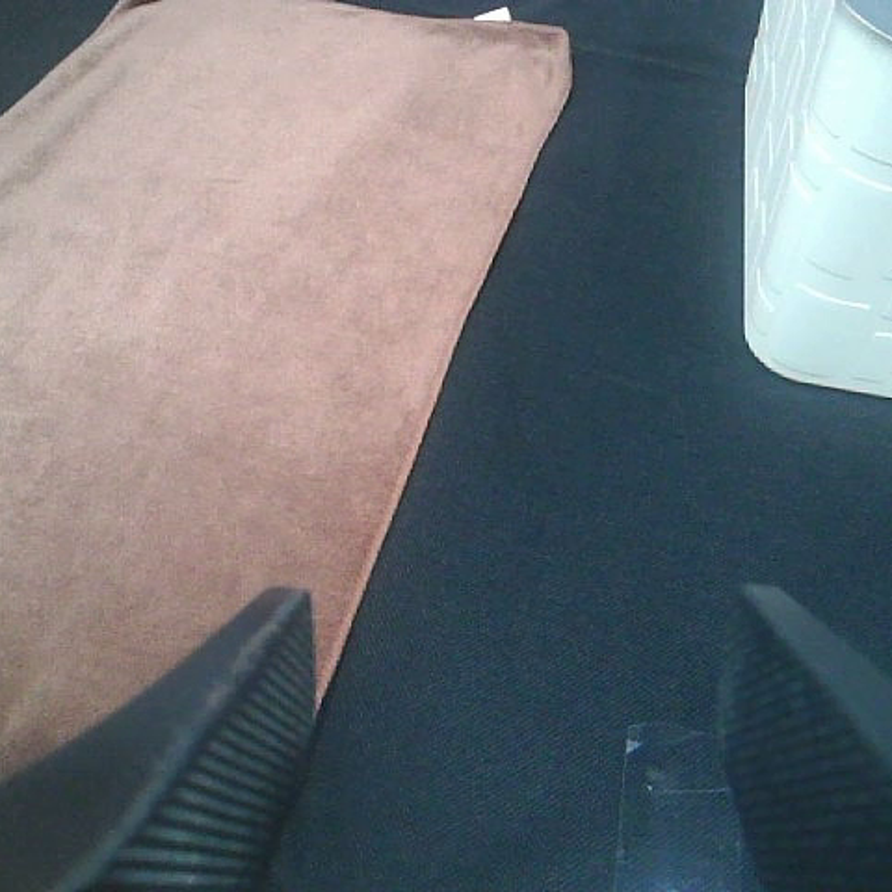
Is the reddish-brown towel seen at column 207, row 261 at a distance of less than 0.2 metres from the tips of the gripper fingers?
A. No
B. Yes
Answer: A.
